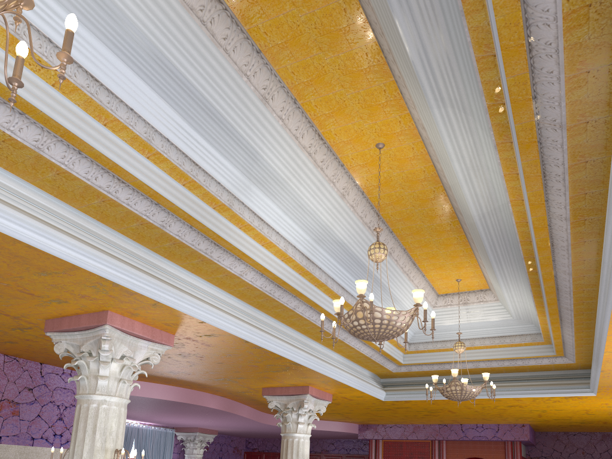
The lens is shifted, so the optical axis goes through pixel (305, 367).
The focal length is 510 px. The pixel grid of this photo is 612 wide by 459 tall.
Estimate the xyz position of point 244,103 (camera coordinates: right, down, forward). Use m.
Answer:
(-0.52, -2.21, 4.29)

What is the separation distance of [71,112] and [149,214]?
1.11 meters

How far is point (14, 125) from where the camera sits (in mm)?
3486

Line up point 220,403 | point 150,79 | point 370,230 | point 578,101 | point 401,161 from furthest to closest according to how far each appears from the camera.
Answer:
point 220,403
point 370,230
point 401,161
point 150,79
point 578,101

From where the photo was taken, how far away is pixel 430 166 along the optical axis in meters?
5.56

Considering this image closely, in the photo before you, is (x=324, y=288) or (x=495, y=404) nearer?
(x=324, y=288)

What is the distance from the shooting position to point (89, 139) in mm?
3749

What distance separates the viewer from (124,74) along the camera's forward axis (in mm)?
3715

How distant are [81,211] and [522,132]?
3629 mm

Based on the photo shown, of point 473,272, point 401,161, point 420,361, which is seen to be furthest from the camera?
point 420,361

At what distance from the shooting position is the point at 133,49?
3.57 metres

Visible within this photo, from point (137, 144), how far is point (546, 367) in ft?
27.3

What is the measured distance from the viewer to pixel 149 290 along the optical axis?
5.00m

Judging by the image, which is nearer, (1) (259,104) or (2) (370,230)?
(1) (259,104)

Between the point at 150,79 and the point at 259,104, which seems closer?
the point at 150,79

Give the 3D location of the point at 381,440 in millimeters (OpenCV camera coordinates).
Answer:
(2371, 2310, 16181)

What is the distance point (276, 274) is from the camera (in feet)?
19.9

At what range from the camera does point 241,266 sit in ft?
18.9

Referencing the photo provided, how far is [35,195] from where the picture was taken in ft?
13.9

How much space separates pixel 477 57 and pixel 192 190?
8.61 feet

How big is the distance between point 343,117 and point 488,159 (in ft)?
4.62

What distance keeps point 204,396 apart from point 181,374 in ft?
6.61

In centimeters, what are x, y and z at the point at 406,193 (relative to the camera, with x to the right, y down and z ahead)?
(120, -207, 610)
